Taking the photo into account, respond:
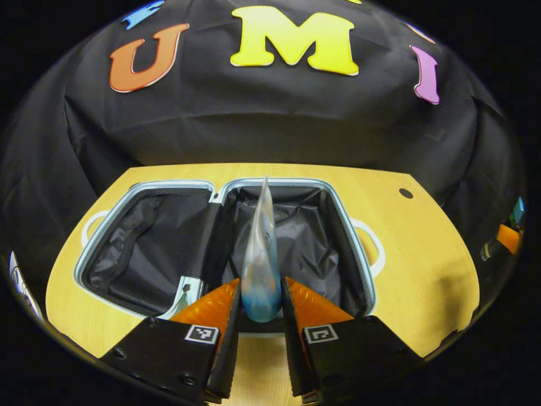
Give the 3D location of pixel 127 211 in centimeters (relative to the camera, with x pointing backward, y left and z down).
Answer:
(-28.6, 29.8, 1.8)

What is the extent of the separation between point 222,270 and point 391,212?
435 mm

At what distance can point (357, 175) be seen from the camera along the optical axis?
52.2 cm

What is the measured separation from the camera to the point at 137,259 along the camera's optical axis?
0.693 feet

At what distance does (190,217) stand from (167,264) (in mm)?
112

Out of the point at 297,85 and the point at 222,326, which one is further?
the point at 297,85

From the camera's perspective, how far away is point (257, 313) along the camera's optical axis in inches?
4.24

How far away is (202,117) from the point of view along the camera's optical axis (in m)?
0.409

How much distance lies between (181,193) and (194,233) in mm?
122

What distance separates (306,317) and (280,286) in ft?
0.156

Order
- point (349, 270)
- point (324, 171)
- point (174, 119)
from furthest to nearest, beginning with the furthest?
1. point (324, 171)
2. point (174, 119)
3. point (349, 270)

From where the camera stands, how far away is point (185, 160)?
507 mm

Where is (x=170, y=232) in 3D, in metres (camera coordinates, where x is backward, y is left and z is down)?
(-0.274, 0.174, 0.057)

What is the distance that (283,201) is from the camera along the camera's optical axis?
1.244ft

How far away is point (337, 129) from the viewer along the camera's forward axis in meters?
0.443

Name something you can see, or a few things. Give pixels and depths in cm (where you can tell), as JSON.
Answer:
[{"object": "pale-blue hard-shell suitcase", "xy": [356, 253], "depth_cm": 22.3}, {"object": "light wood table", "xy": [430, 270]}]

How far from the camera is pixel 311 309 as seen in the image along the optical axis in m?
0.089

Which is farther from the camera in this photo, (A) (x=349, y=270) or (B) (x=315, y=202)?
(B) (x=315, y=202)
